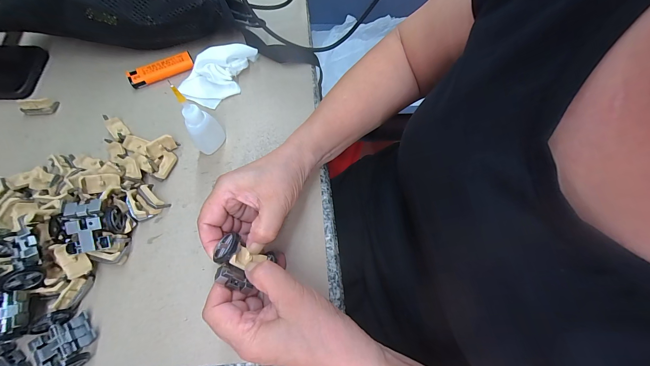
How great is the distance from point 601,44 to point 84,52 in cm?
52.7

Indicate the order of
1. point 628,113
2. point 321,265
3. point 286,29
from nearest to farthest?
point 628,113
point 321,265
point 286,29

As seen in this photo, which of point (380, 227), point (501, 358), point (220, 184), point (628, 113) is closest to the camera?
point (628, 113)

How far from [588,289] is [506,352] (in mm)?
62

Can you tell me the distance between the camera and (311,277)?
270mm

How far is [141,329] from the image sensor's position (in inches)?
9.75

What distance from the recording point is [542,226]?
0.148 meters

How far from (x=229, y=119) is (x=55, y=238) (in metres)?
0.201

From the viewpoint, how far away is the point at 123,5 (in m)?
0.315

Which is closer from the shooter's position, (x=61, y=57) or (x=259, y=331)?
(x=259, y=331)

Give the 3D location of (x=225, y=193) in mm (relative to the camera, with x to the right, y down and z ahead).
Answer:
(-84, 9, 231)

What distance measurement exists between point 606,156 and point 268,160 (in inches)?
8.65

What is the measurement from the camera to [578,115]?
0.137 metres

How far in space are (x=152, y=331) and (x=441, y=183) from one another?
280 mm

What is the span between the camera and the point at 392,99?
0.998 feet

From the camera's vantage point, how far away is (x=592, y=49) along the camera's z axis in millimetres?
129

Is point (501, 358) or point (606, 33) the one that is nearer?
point (606, 33)

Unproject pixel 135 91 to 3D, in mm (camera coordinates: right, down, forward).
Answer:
(-242, -117, 350)

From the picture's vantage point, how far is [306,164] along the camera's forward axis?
0.266 metres

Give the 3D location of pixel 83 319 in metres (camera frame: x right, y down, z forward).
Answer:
(-0.218, 0.123, 0.247)

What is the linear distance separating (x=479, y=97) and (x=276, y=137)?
22.3cm

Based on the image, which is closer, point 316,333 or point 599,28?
point 599,28

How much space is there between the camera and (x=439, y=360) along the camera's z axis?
26.3cm
